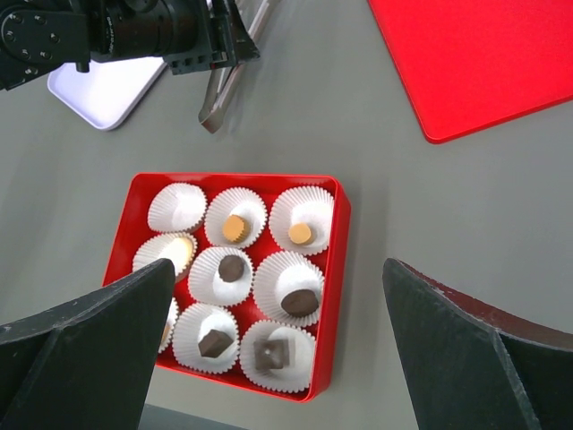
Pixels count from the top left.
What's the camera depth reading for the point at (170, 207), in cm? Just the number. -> 43.3
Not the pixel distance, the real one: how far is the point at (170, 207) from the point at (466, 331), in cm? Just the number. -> 39.9
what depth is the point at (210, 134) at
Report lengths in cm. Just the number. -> 47.0
